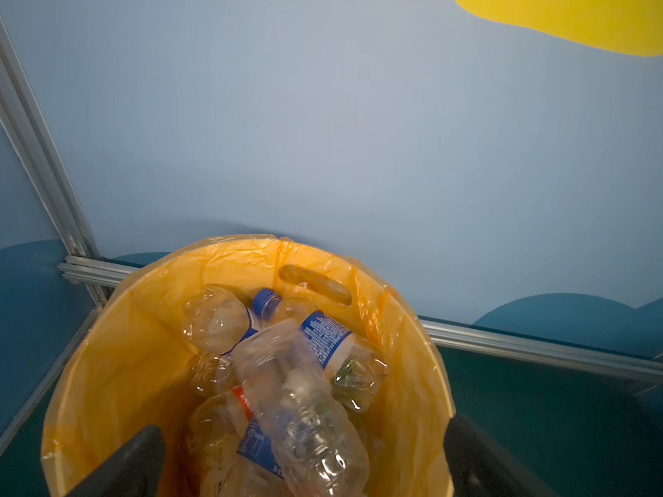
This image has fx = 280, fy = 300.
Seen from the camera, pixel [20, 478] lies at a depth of 29 centimeters.
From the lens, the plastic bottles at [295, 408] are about 20 centimeters away.
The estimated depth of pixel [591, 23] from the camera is 29 centimeters.
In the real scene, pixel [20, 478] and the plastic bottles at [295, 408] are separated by 41 centimeters, point to point.
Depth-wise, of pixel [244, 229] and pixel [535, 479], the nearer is pixel [535, 479].
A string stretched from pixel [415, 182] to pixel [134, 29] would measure 35 centimeters.
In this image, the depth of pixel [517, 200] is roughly 39 centimeters.
